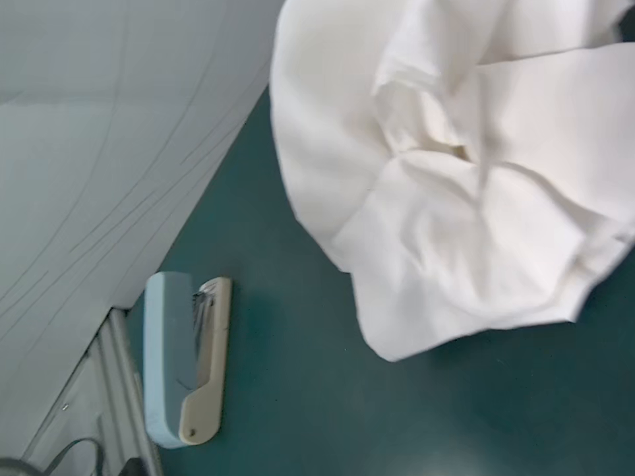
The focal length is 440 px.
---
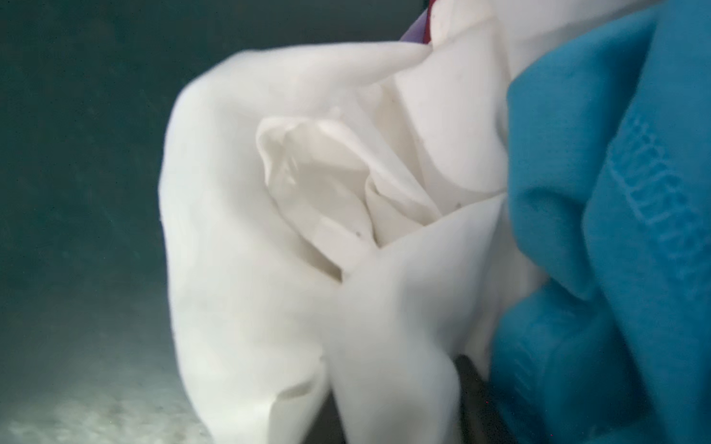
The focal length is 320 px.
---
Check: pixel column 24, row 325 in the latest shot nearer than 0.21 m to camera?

yes

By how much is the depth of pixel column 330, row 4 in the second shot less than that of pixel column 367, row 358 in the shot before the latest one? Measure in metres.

0.185 m

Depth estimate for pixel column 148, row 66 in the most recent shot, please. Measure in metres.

0.143 m

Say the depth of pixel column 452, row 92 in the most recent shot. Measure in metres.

0.087 m

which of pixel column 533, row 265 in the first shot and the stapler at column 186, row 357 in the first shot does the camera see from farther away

the stapler at column 186, row 357 in the first shot

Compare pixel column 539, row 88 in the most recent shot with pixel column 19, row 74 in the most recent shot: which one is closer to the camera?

pixel column 539, row 88 in the most recent shot

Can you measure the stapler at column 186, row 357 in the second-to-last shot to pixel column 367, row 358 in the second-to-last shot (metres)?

0.217 m

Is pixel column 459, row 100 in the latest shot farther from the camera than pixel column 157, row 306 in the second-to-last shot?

no

